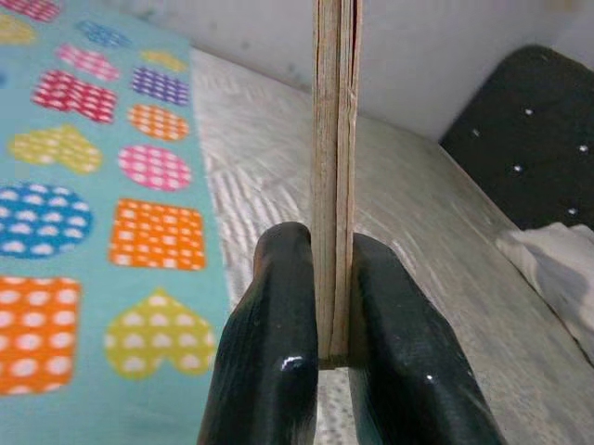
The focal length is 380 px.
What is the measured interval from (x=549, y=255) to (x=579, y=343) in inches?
9.75

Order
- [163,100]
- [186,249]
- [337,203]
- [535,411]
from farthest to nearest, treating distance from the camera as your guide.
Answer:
[163,100] > [535,411] > [186,249] > [337,203]

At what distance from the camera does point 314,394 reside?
61mm

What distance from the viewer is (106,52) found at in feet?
2.907

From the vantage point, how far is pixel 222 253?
60.1 centimetres

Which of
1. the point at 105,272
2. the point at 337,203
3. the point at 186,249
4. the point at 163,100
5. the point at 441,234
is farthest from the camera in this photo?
the point at 441,234

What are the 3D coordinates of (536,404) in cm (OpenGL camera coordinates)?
(43.8, -34.1, -69.8)

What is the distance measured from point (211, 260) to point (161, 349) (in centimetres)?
17.0

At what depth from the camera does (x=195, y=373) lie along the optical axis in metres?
0.437

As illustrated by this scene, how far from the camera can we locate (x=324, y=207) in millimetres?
81

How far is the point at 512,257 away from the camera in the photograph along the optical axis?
1.159 meters

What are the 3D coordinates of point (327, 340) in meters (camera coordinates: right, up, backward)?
(0.005, -0.026, -0.081)

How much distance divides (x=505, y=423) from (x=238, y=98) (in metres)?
0.977

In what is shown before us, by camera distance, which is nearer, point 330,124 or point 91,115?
point 330,124

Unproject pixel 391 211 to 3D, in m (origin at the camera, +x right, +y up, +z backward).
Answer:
(0.240, 0.028, -1.009)

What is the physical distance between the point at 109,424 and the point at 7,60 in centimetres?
69.4

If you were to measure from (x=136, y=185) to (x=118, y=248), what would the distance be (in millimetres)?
147

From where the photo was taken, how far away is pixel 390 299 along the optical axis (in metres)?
0.068

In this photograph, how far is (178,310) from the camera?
489 mm

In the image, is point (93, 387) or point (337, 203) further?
point (93, 387)

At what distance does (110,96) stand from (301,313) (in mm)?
852

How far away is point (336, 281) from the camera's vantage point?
8.0 centimetres

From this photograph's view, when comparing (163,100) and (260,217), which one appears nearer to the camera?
(260,217)
